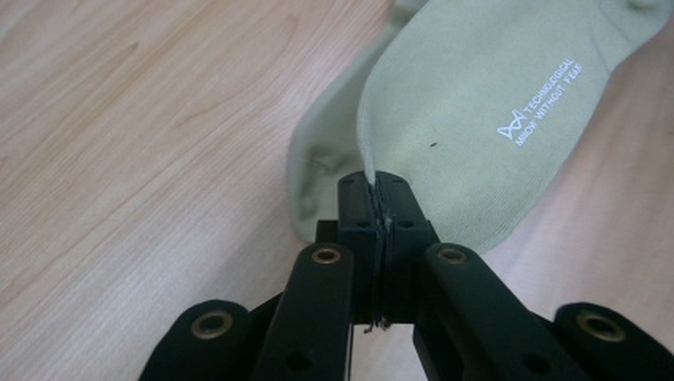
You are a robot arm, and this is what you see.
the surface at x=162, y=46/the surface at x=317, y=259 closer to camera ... The surface at x=317, y=259.
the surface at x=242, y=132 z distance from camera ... 18.9 cm.
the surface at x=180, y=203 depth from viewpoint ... 17.5 cm.
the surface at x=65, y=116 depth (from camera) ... 18.8 cm.
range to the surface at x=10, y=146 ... 18.1 cm.
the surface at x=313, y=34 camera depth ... 21.3 cm.
